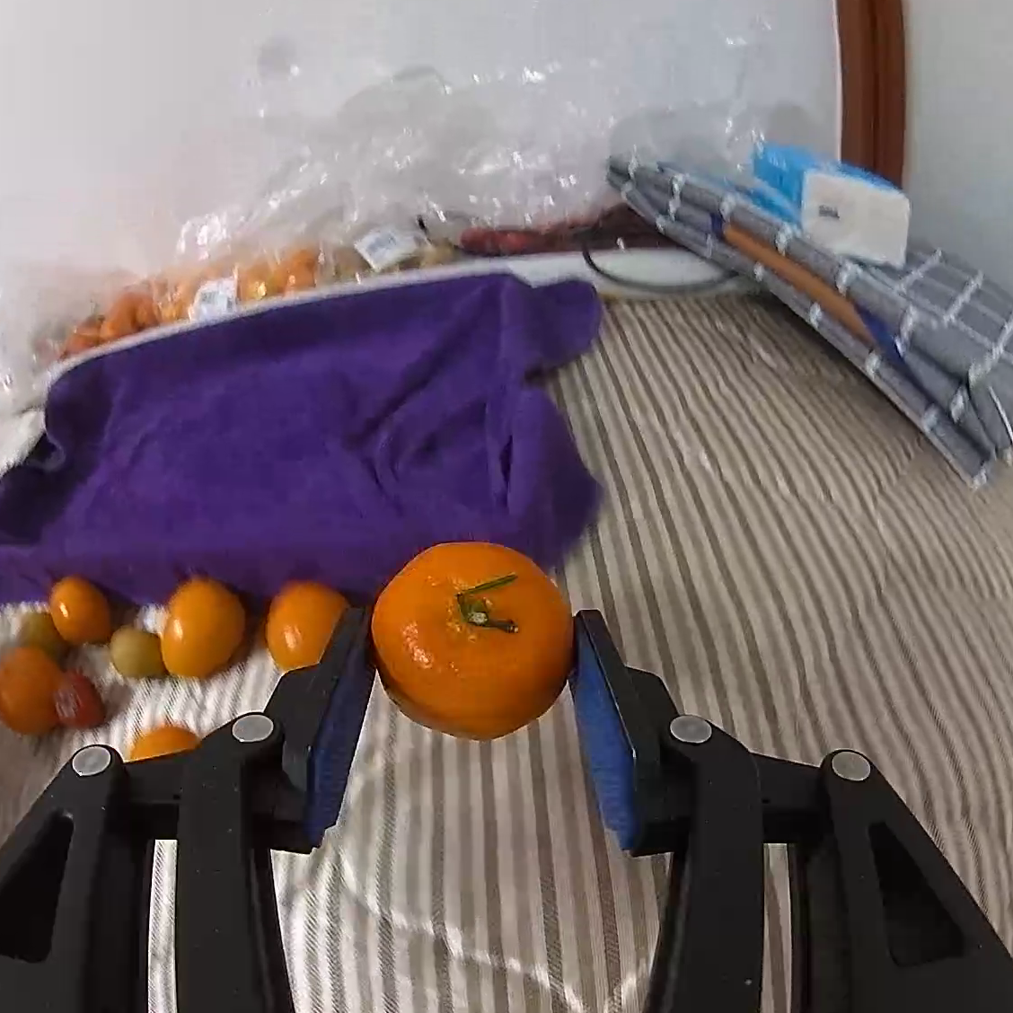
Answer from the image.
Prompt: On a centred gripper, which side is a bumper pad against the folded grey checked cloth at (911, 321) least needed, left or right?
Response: left

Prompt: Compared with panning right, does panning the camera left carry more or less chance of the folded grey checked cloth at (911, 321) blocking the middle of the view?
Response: less

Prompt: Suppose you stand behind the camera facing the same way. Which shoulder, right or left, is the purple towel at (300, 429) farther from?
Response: right

